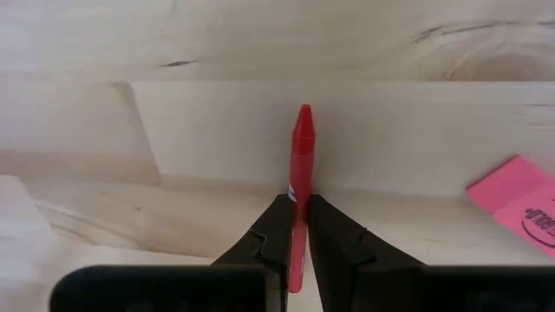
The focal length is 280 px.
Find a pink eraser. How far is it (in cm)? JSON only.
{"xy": [517, 177], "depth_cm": 8.7}
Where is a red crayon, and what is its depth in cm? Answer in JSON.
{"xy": [301, 165], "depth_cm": 9.6}
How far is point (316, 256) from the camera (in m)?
0.093
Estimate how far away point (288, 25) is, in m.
0.078
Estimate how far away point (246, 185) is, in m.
0.111
